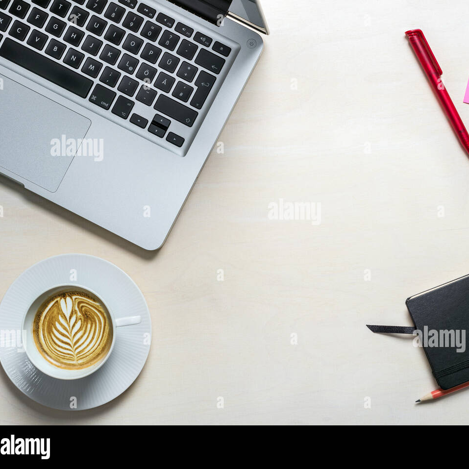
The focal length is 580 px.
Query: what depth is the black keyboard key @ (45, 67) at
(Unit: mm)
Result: 523
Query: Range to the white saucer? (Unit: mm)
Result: 546
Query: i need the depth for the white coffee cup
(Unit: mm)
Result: 523
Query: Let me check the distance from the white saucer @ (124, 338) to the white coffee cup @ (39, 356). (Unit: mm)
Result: 74
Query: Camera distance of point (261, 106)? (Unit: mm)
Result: 563
